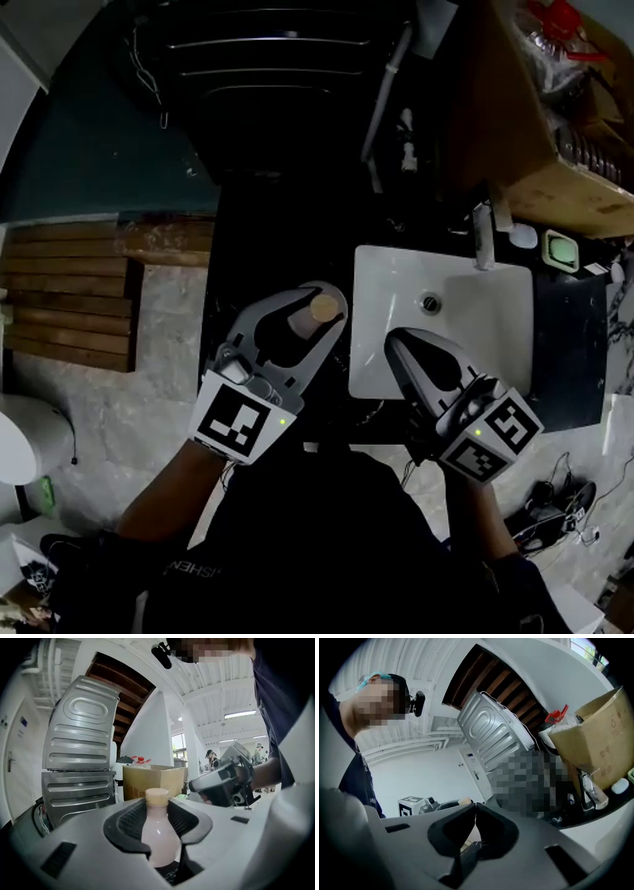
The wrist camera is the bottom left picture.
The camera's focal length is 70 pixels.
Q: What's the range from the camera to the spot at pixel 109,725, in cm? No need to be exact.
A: 49 cm from the camera.
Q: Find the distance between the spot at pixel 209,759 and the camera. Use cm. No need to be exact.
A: I'd say 197 cm.
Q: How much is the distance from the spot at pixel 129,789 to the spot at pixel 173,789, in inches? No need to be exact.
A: Around 18 in.
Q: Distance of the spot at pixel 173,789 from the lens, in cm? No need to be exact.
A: Maybe 64 cm.
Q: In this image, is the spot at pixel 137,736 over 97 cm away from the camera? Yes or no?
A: yes
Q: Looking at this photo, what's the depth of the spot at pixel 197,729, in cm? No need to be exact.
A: The camera is 305 cm from the spot at pixel 197,729.
